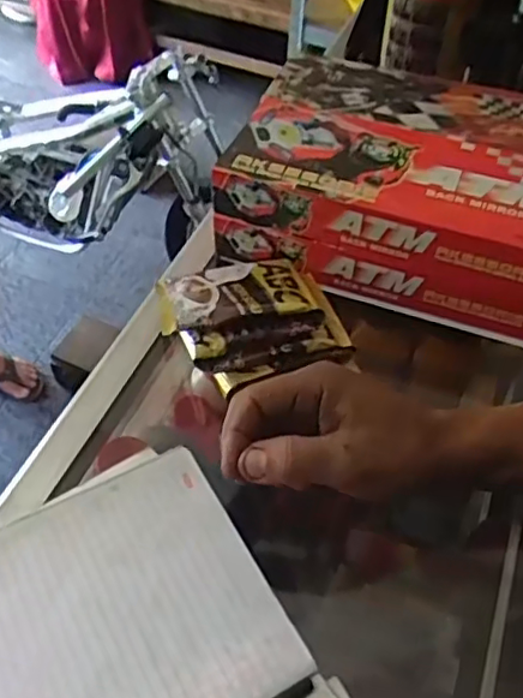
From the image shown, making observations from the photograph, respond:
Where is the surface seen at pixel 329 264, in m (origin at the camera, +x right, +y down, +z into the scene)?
(0.052, -0.064, 0.526)

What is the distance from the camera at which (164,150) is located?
1.412 m

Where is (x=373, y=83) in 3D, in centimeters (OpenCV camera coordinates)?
(9.7, -23.0, 59.7)

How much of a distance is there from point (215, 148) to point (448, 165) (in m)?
1.147

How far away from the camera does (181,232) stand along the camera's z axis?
65.65 inches

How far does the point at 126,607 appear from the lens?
0.372m

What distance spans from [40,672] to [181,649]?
0.240 ft

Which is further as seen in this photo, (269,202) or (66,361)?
(66,361)

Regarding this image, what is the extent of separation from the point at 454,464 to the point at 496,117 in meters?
0.334

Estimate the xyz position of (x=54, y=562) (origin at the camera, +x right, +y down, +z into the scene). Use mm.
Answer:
(-118, 122, 389)

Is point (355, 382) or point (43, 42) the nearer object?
point (355, 382)

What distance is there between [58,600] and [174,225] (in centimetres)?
134.3

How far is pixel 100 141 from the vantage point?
1.533m

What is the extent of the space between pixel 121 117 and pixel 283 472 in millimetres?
1261

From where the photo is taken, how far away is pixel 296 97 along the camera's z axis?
0.580 metres

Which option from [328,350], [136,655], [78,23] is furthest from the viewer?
[78,23]

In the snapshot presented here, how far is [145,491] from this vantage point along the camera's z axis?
0.416 metres

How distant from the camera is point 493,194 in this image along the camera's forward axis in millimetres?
494

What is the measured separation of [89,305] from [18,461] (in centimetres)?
51.0

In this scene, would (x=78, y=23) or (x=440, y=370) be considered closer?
(x=440, y=370)

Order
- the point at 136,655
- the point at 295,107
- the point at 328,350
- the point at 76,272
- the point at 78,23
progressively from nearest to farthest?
the point at 136,655, the point at 328,350, the point at 295,107, the point at 76,272, the point at 78,23

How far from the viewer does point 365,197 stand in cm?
49.1

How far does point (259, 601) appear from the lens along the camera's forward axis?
1.222 ft
